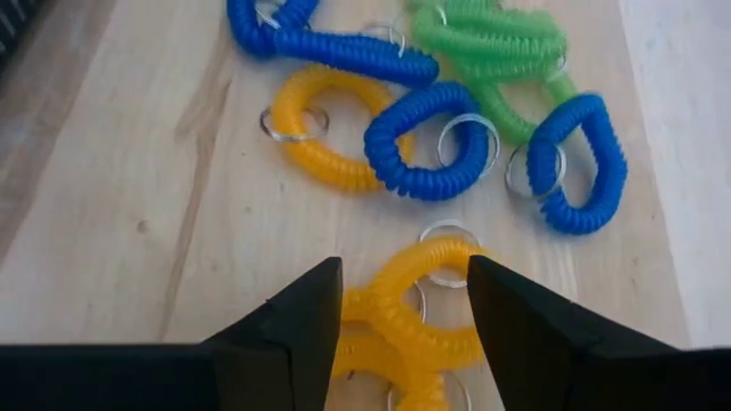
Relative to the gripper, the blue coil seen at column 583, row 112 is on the right.
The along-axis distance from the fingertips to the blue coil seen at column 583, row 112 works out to fifty-five millimetres.
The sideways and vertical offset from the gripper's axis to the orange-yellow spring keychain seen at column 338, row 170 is twenty-one millimetres left and twenty-two millimetres up.
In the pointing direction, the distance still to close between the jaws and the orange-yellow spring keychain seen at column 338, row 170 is thirty-one millimetres.
